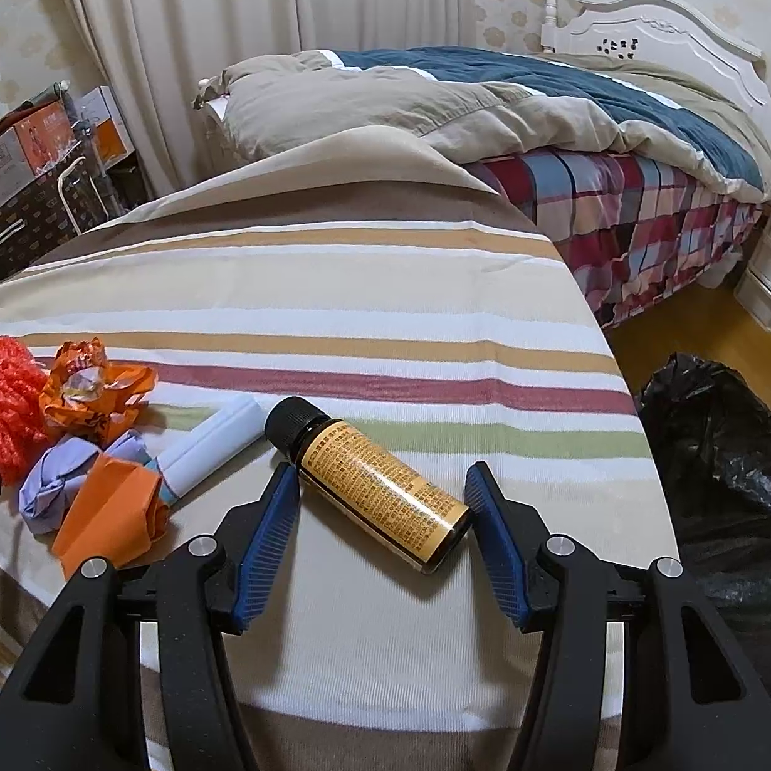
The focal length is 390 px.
Q: Does nudging the orange wrapper at [91, 397] toward the left edge of the picture mean closing in on the brown bottle at [398, 504] sideways?
A: No
Q: Which way should the camera turn, right or left, for the orange wrapper at [91, 397] to leave the frame before whatever is at the centre of the current view does?
A: Right
